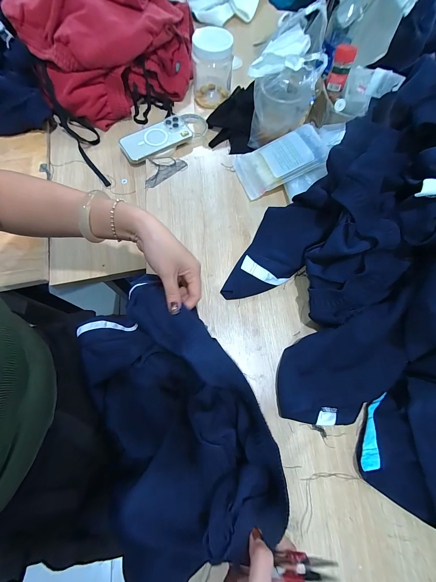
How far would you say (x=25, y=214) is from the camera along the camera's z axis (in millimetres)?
319

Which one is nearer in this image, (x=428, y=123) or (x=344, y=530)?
(x=428, y=123)

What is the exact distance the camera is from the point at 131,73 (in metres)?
0.568

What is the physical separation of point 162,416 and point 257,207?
0.413 metres

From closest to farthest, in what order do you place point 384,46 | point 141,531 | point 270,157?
point 141,531, point 270,157, point 384,46

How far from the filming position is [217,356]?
315mm

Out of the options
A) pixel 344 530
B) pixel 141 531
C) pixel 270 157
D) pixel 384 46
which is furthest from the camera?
pixel 384 46

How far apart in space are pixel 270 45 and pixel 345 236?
372 mm

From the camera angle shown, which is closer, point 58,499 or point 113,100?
point 58,499

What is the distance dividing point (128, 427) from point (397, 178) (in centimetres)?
49.9

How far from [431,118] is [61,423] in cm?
59.6

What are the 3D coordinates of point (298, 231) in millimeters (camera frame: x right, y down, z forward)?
(139, -101, 418)

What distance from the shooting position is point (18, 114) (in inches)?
21.53

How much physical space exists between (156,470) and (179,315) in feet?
0.661

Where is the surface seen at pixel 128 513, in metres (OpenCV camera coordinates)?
(-0.108, 0.269, 0.295)

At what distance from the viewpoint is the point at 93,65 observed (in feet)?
1.754

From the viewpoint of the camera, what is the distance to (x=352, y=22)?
535 mm

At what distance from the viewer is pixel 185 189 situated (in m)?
0.505

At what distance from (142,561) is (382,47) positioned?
3.569 feet

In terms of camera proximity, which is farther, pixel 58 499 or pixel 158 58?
pixel 158 58

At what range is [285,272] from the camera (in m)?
0.428

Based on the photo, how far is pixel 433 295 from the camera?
0.893 feet

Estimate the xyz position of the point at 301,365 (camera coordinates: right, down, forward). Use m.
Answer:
(0.130, 0.115, 0.376)
